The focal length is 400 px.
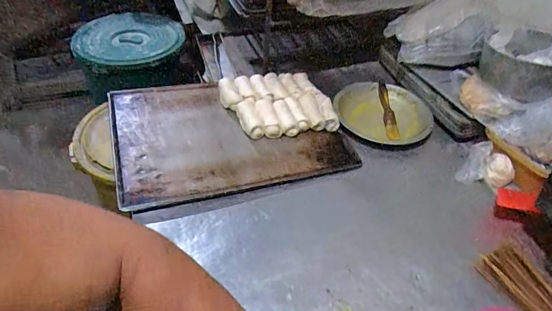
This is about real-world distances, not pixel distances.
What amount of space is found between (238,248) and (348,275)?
0.186 metres

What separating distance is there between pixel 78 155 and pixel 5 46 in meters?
1.035

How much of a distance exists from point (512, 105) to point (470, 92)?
8.3 cm

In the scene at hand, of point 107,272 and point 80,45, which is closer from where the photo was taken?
point 107,272

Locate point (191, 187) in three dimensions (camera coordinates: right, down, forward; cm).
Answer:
(-15.2, 5.8, 72.8)

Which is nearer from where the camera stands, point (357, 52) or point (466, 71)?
point (466, 71)

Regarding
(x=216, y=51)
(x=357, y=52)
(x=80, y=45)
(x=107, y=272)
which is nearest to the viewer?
(x=107, y=272)

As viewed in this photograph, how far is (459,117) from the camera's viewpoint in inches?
32.85

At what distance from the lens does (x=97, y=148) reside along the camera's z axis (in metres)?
1.228

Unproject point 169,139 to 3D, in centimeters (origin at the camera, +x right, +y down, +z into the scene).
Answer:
(-21.2, -3.2, 81.2)

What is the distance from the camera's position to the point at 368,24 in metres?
0.992

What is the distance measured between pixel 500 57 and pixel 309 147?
16.64 inches

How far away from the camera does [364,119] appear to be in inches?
34.09

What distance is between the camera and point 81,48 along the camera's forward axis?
5.603ft

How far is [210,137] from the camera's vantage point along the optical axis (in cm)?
83.3

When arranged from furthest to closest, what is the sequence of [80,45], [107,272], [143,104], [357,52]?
[80,45] > [357,52] > [143,104] > [107,272]

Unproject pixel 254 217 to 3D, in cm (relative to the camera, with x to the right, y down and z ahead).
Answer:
(-3.8, 10.9, 70.6)

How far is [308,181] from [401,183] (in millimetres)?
192

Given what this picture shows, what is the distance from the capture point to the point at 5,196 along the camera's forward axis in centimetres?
26.4

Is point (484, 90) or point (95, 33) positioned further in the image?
point (95, 33)

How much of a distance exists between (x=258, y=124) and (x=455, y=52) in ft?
1.543

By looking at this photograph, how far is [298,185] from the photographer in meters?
0.756

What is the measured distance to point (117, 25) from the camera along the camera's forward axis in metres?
1.743
